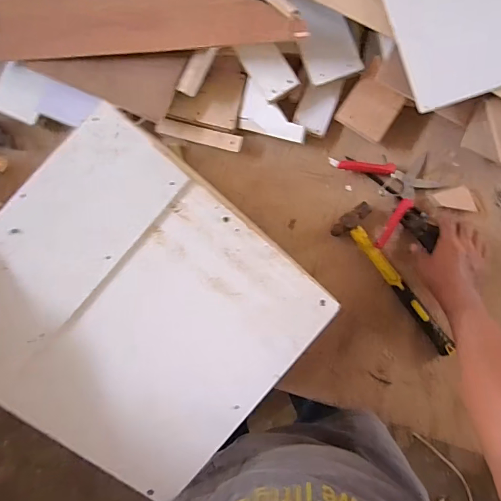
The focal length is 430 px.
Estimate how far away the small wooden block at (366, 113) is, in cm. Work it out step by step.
Opposite edges: (385, 85), (355, 133)
Actual span across the line of sight ≈ 9.1 cm
Apparent span = √((385 − 355)² + (133 − 85)²) = 57 px
Depth = focal length × actual span / apparent span = 430 × 9.1 / 57 = 68.6 cm
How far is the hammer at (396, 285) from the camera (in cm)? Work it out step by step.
Opposite edges: (350, 209), (440, 355)
Actual span across the line of sight ≈ 28.6 cm
Apparent span = √((440 − 350)² + (355 − 209)²) = 172 px
Depth = focal length × actual span / apparent span = 430 × 28.6 / 172 = 71.5 cm
